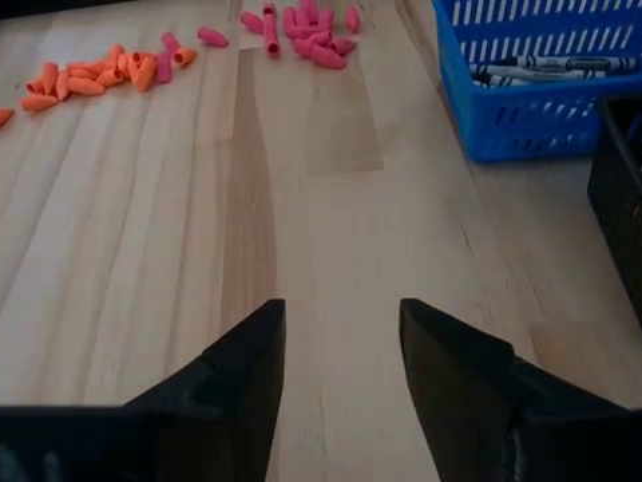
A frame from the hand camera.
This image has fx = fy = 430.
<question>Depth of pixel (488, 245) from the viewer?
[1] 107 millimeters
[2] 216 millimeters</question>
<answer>[2]</answer>
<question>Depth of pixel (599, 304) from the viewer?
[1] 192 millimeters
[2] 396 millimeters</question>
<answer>[1]</answer>
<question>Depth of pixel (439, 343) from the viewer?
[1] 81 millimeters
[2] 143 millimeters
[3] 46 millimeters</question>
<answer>[1]</answer>
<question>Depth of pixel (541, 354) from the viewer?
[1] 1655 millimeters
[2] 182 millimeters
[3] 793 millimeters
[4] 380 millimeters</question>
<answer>[2]</answer>
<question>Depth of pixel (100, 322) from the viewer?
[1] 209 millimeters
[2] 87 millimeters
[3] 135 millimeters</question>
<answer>[1]</answer>
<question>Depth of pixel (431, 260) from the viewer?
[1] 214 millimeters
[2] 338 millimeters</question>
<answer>[1]</answer>
